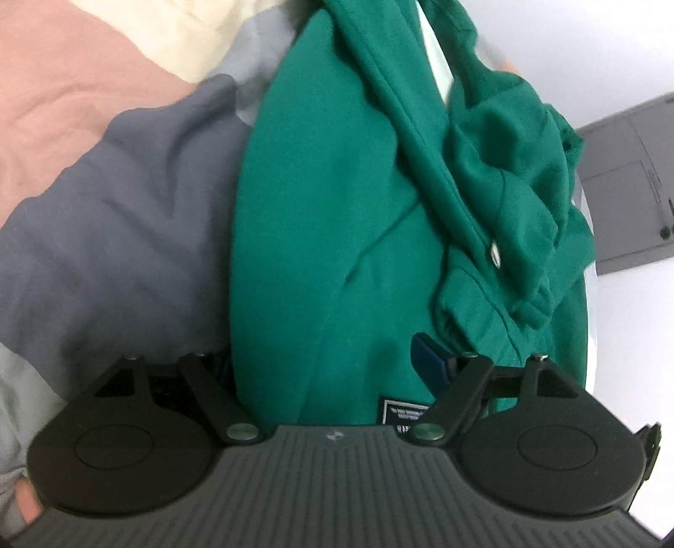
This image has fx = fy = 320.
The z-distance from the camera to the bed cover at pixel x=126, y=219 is 11.6 centimetres.
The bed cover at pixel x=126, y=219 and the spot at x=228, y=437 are 10.8 centimetres apart.
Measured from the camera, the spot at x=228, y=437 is 6.0 centimetres away.
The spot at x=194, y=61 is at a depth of 14.9 centimetres.
